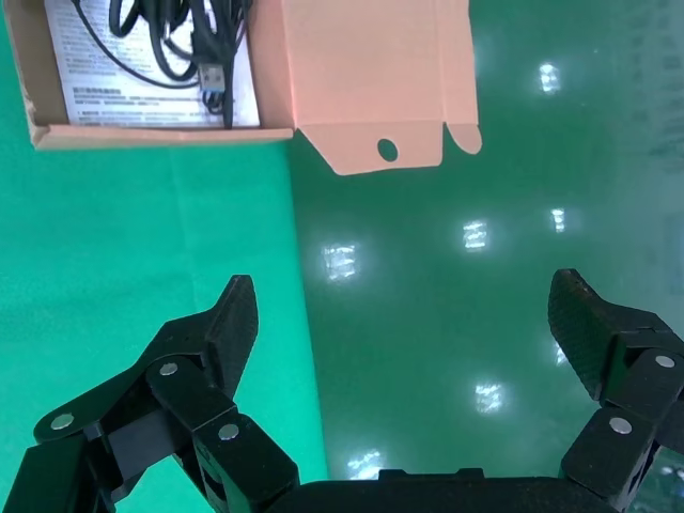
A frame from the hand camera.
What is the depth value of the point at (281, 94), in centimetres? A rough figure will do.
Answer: The point at (281, 94) sits about 39 centimetres away.
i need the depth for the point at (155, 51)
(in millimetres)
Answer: Depth: 368 millimetres.
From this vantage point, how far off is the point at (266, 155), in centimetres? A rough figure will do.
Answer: Estimated at 43 centimetres.
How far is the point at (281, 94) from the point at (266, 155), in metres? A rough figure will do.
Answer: Best guess: 0.06 metres.
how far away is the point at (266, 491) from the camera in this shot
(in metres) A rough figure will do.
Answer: Around 0.07 metres.
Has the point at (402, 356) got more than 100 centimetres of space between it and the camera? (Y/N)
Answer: N
